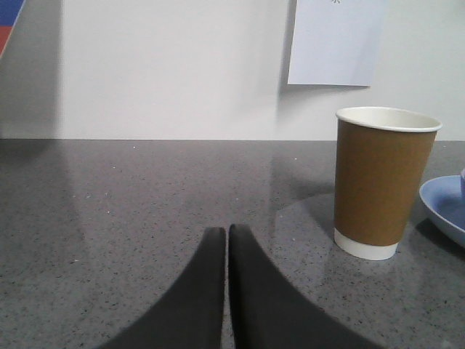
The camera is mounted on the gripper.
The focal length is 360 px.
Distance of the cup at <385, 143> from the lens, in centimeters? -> 29.1 cm.
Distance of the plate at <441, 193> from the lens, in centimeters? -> 44.7 cm.
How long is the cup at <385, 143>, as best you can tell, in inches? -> Maybe 5.8 in.
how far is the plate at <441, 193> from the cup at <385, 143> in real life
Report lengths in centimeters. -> Around 21.6 cm.
